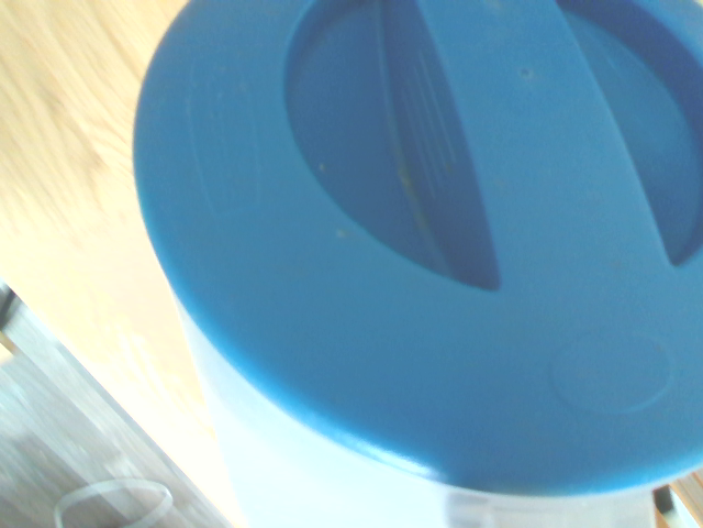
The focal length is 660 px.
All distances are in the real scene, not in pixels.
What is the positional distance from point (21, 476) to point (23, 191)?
1366mm

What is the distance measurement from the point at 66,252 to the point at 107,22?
0.464 ft

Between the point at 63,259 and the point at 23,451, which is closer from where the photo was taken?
the point at 63,259

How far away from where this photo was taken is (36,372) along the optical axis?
1.361 meters

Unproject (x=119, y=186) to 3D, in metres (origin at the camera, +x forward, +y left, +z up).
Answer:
(0.389, 0.136, 0.041)

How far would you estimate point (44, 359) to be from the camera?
4.410 ft

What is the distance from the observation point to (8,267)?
0.407 meters

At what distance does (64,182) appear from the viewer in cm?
38.3

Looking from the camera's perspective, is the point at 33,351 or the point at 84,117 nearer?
the point at 84,117

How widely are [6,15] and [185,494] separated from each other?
1479 millimetres

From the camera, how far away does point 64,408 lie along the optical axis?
1423mm

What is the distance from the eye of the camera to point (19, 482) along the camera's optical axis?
1.518 metres

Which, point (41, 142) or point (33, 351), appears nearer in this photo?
point (41, 142)

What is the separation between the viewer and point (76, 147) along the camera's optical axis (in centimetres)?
37.4

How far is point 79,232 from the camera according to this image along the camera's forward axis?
401 mm

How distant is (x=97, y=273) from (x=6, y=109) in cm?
11.0

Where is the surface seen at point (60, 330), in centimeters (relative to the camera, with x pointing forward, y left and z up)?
(43.6, 19.0, -4.7)
